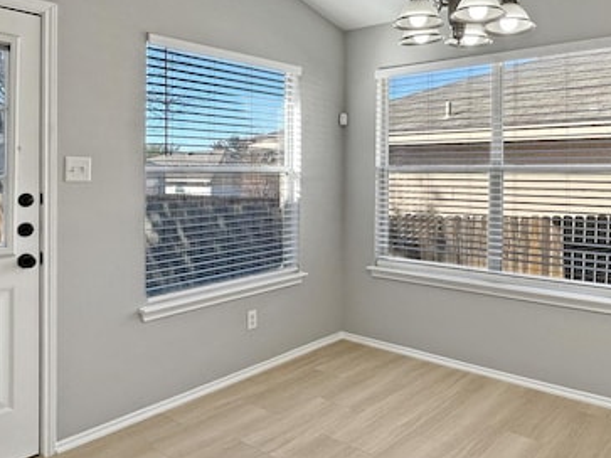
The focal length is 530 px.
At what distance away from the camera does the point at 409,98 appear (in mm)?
3795

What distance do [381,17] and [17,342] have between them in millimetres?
2986

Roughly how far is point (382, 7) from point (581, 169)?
1740mm

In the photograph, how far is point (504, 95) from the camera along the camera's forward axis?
3.29 m

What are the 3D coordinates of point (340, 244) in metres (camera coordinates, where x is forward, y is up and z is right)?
(4.28, -0.12, 0.30)

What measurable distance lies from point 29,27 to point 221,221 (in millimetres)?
1503

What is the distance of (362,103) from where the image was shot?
13.2 feet

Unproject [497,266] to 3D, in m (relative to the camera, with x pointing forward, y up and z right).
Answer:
(3.48, -0.25, 1.28)

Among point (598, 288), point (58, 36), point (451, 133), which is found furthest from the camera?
point (451, 133)

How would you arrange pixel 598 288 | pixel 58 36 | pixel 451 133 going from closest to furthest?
pixel 58 36, pixel 598 288, pixel 451 133

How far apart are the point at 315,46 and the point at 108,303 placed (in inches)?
89.6

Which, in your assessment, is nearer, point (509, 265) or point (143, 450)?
point (143, 450)

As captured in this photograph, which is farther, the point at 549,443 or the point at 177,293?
the point at 177,293

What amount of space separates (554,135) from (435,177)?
895mm

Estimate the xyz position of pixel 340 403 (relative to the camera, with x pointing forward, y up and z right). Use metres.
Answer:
(3.23, -1.00, 0.22)

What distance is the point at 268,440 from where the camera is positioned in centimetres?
284

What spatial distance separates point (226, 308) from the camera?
349 cm

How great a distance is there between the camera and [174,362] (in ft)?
10.6

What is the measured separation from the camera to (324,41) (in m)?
3.93

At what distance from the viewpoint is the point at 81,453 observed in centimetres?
276

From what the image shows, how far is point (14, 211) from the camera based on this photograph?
8.24 ft

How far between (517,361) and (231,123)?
93.2 inches
